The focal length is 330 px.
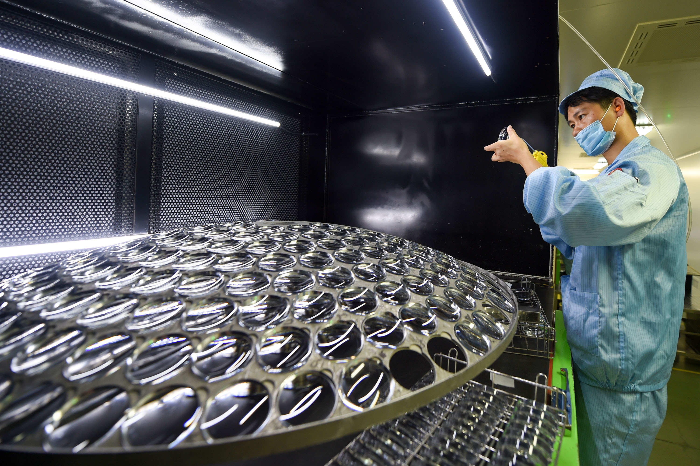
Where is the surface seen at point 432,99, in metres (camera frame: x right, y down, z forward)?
(0.51, -0.82, 2.01)

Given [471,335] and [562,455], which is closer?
[471,335]

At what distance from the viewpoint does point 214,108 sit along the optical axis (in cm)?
153

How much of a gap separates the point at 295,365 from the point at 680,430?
392 centimetres

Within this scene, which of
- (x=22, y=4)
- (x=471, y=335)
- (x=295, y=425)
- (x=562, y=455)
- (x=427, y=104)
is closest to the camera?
(x=295, y=425)

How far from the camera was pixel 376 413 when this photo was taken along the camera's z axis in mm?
429

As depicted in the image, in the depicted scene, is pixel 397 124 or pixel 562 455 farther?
pixel 397 124

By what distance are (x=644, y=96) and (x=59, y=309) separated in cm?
402

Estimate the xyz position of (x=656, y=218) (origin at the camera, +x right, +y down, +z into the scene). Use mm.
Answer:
(960, -47, 1022)

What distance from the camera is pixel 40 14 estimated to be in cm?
104

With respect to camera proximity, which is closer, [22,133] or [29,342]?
[29,342]

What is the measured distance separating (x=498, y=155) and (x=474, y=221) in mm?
765

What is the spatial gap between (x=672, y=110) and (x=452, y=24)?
3.46m

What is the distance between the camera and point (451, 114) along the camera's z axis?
2.08 meters

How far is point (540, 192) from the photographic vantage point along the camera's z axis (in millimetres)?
1071

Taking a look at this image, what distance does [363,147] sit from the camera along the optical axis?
92.0 inches

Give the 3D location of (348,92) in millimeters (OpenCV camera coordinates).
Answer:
(-10, -824, 1922)

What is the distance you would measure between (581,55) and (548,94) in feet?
1.69

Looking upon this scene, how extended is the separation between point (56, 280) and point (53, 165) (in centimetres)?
73

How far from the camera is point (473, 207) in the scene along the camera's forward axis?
2062 millimetres

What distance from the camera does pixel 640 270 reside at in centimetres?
116

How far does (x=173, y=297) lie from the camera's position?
571 millimetres

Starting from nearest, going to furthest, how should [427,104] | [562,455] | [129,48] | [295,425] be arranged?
[295,425]
[562,455]
[129,48]
[427,104]
